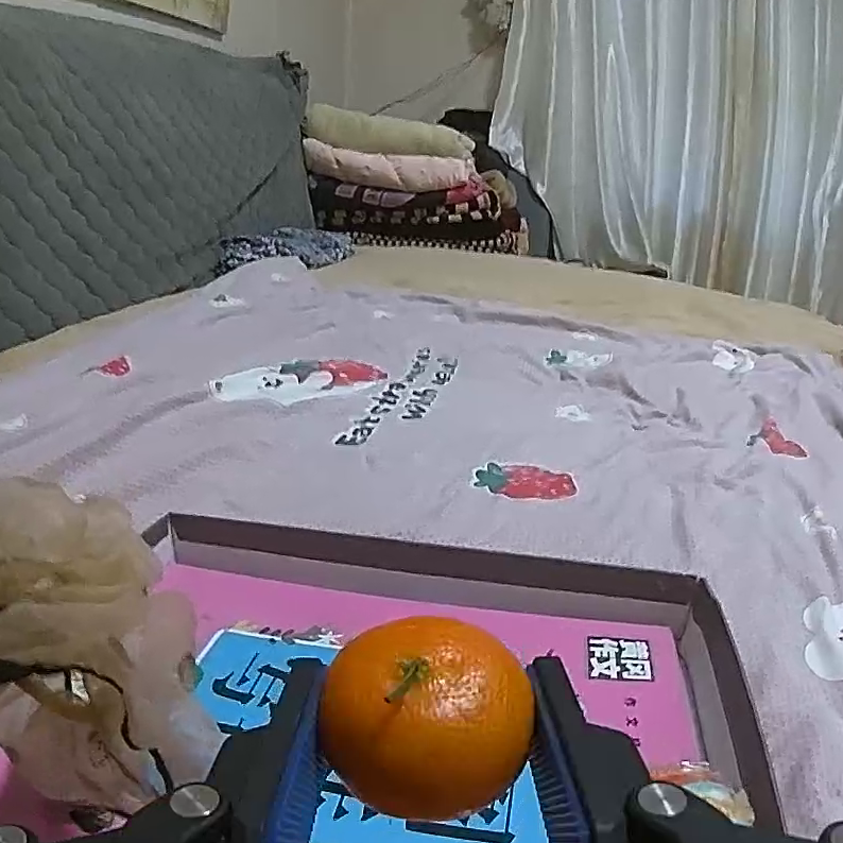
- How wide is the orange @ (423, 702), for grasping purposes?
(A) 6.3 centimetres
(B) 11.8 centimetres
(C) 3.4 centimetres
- C
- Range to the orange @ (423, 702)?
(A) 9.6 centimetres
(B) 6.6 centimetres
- A
